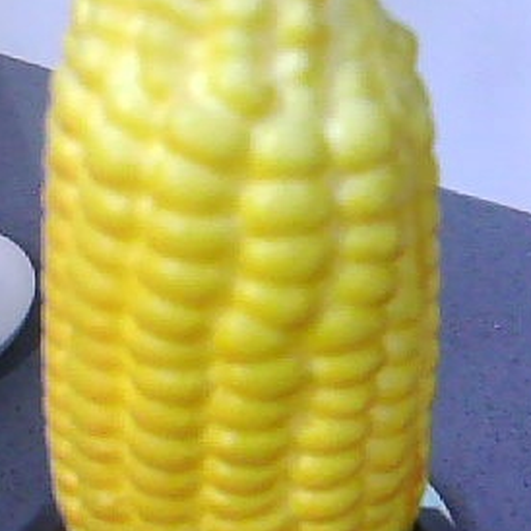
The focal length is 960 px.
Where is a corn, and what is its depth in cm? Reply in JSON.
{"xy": [239, 183], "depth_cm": 7.5}
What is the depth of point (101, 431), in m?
0.090
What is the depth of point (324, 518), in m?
0.091
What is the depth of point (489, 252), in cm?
78.1
